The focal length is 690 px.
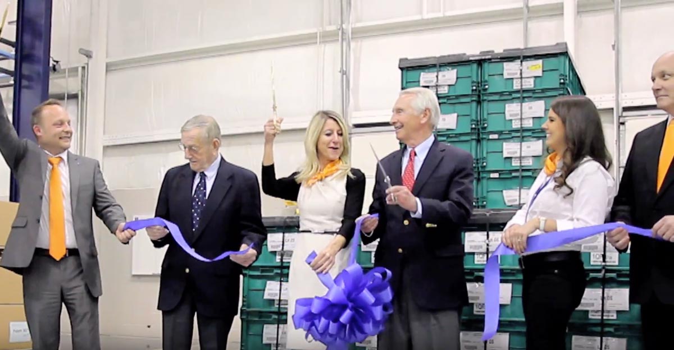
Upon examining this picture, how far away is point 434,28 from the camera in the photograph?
18.6ft

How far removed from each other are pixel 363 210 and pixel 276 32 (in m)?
1.97

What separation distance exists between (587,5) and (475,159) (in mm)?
1960

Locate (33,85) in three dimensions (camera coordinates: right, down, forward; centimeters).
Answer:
(-250, -74, 572)

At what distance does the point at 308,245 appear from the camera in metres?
3.13

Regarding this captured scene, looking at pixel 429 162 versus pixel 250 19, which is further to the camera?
pixel 250 19

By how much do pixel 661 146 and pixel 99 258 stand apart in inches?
228

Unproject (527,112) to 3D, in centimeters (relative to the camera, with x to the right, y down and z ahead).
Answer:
(104, -34, 380)

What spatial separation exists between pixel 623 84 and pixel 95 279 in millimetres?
3743

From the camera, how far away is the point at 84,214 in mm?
3270

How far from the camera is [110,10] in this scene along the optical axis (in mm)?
7176

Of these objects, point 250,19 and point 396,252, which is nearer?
point 396,252

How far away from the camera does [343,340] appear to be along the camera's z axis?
2.77m

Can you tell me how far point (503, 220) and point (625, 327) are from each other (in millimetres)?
751

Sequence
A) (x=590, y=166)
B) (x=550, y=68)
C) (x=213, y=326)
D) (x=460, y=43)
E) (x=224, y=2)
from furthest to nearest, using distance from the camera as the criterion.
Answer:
(x=224, y=2) → (x=460, y=43) → (x=550, y=68) → (x=213, y=326) → (x=590, y=166)

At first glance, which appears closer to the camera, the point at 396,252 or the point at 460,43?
the point at 396,252

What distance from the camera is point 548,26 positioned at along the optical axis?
5.18 meters

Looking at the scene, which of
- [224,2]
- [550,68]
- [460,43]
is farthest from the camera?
[224,2]

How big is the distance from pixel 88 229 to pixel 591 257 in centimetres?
242

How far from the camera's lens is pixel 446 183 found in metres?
2.93

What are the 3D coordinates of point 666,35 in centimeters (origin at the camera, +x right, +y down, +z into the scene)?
(228, -97, 480)

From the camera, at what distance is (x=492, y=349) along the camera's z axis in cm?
345

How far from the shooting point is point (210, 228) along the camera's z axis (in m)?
3.19
